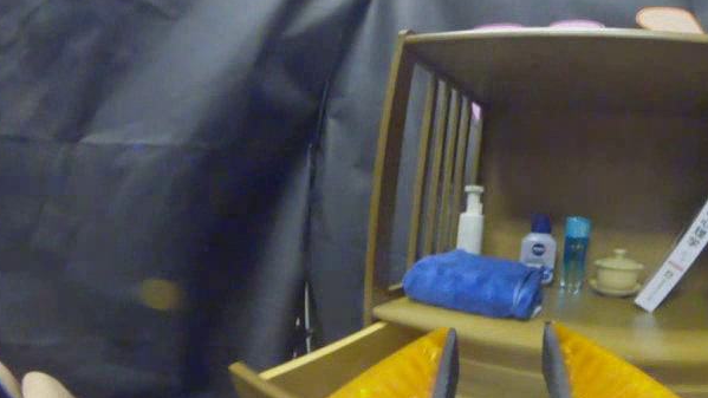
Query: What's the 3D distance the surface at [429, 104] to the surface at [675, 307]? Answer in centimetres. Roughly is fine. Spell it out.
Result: fifty centimetres
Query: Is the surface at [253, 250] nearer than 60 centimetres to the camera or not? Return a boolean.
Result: false
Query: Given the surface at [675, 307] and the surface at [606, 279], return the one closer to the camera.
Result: the surface at [675, 307]
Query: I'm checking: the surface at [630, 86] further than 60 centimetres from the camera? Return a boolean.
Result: false
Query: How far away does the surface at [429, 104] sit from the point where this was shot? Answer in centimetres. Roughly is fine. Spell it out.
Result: fifty-two centimetres
